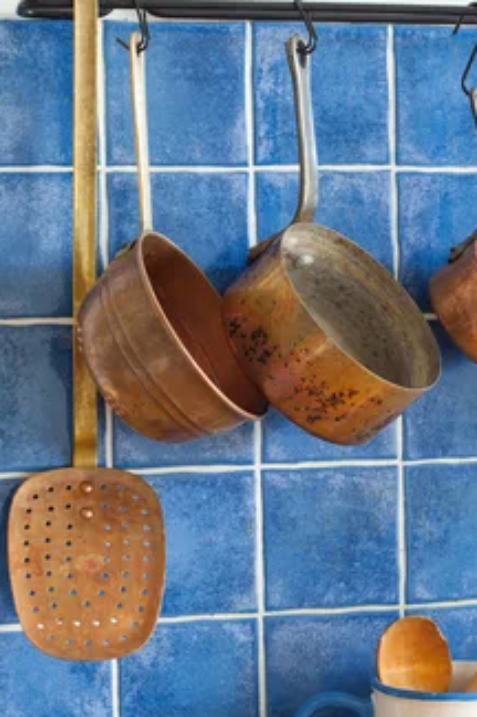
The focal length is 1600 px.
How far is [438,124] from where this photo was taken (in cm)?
144

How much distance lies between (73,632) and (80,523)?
3.6 inches

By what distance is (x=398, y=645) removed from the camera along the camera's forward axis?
1379mm

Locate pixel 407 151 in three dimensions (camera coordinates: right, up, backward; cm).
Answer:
(15, 19, -144)

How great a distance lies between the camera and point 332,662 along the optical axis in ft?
4.68

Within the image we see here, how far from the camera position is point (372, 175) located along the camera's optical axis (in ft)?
4.70

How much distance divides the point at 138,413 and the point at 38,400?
0.34ft

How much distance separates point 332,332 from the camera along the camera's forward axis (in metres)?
1.37

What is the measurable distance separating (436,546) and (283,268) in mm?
316

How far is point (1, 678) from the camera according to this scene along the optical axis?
4.48 feet

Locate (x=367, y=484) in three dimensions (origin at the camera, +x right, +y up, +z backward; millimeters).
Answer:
(116, -113, -1430)

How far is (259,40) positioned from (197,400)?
1.11 ft

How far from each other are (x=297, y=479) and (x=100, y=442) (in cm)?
18

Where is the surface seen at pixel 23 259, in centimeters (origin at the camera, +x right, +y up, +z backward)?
(-18, 8, -137)

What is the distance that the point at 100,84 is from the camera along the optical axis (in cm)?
139

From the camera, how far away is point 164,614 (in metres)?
1.40

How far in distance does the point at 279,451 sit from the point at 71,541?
20cm

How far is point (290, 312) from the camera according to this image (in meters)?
1.29
